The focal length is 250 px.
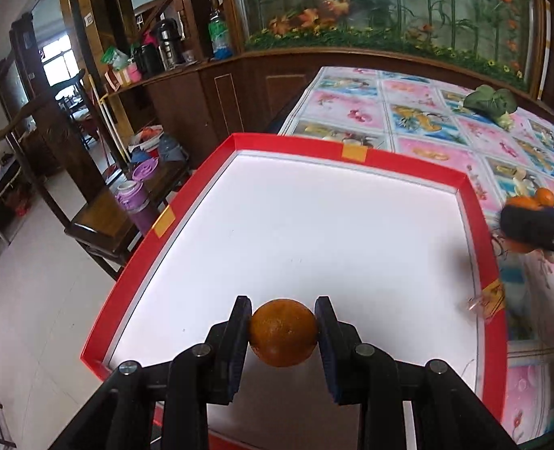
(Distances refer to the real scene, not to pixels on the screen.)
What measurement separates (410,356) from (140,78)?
1.82 meters

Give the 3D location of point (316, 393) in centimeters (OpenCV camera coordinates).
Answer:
(2.2, 9.5, 11.6)

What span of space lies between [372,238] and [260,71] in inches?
54.62

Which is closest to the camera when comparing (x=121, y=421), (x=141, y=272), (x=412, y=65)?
(x=121, y=421)

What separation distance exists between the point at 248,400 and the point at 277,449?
3.5 centimetres

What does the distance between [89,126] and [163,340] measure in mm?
3845

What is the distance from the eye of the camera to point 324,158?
0.829 ft

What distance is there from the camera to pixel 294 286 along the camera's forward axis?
16.4 cm

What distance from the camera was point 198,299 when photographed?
0.16 metres

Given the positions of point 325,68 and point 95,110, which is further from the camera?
point 95,110

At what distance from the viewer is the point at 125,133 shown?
1667mm

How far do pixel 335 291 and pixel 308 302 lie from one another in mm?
20

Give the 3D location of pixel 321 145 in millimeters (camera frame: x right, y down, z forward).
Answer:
(46, -82, 245)

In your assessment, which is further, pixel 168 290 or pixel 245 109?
pixel 245 109

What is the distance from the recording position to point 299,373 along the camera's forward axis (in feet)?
0.41

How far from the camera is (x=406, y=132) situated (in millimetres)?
319

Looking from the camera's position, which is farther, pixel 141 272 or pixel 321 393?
pixel 141 272

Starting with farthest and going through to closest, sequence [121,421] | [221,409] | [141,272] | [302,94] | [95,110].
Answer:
1. [95,110]
2. [302,94]
3. [141,272]
4. [221,409]
5. [121,421]

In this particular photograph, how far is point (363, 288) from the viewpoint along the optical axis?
15.8 cm

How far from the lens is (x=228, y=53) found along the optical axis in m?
1.16

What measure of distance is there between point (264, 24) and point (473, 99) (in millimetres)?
1222

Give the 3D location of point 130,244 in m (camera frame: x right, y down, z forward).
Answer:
(-0.438, 0.052, 0.650)

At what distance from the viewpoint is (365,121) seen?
1.137 feet
